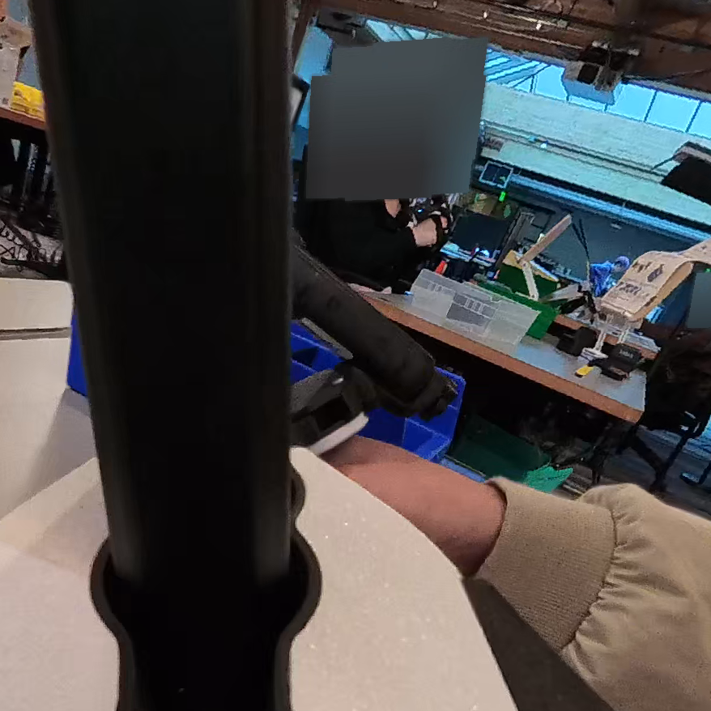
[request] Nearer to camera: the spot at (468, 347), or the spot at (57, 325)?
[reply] the spot at (57, 325)
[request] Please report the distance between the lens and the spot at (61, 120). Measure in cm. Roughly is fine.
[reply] 6 centimeters
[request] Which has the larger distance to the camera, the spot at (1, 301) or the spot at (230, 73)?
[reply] the spot at (1, 301)
